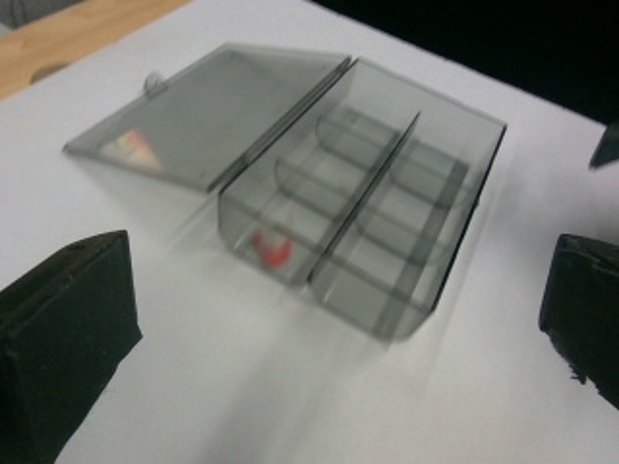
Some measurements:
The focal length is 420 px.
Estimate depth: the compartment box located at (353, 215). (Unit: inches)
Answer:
About 10.5 in.
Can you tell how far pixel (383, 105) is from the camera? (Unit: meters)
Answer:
Roughly 0.342 m.
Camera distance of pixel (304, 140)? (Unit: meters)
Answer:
Pixel (304, 140) sits about 0.306 m away.
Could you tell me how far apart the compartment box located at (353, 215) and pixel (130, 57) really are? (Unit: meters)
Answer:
Best guess: 0.241 m.
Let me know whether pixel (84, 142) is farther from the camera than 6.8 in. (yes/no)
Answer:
Yes
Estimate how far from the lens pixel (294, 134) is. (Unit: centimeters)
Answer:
Roughly 28.0 cm.
